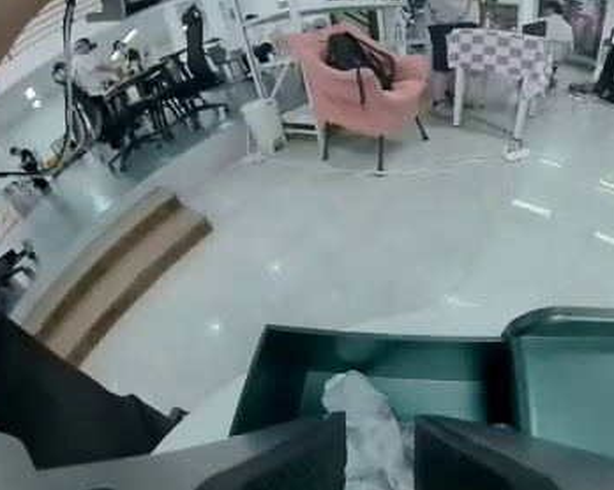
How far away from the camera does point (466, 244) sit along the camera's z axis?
1101mm

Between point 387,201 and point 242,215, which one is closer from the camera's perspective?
point 387,201

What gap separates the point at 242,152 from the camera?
247.7cm

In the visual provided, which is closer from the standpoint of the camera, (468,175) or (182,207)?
(468,175)

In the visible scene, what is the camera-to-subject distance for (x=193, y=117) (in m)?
2.786

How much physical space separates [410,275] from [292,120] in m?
1.965

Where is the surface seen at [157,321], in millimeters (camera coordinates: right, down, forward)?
(-802, 377, 1356)

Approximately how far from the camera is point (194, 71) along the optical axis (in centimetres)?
302.6

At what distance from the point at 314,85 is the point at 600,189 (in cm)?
201.8

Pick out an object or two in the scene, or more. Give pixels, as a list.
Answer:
- crumpled white wrapper [371,473]

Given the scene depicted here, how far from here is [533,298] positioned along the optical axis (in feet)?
2.607

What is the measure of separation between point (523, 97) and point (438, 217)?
1.294 m

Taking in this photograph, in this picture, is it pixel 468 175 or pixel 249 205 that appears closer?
pixel 468 175

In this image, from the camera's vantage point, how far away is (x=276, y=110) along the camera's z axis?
7.485 ft

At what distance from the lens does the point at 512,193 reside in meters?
1.259

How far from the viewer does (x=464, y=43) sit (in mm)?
1552

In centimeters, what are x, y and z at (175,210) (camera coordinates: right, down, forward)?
(-92.0, -24.8, 188.1)

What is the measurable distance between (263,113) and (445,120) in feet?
5.282
